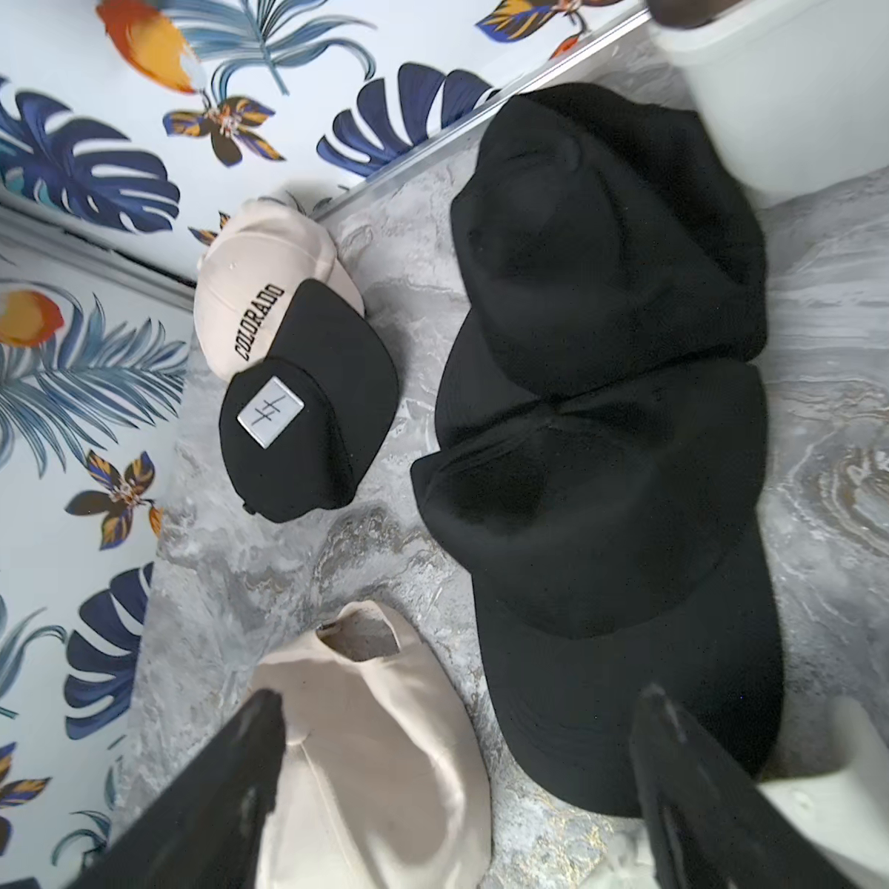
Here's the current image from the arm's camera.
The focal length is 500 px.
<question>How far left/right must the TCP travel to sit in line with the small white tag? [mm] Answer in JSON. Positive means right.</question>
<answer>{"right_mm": -171}</answer>
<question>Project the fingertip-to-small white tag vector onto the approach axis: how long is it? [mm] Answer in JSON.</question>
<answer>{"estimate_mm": 344}</answer>
